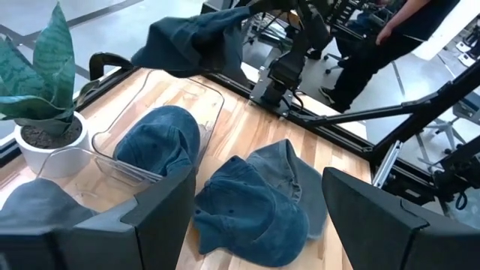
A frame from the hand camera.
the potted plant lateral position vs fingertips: Left: 255 mm
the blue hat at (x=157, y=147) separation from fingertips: 376 mm
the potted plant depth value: 288 mm
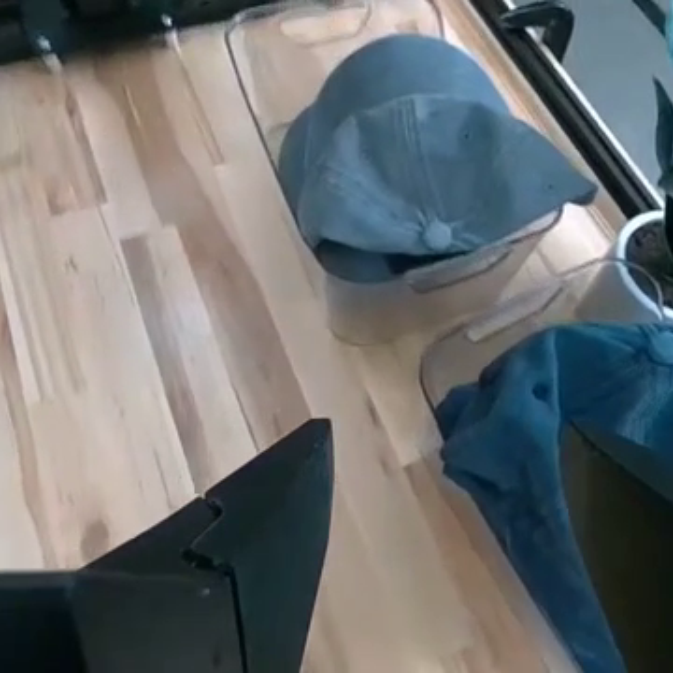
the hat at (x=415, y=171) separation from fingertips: 300 mm
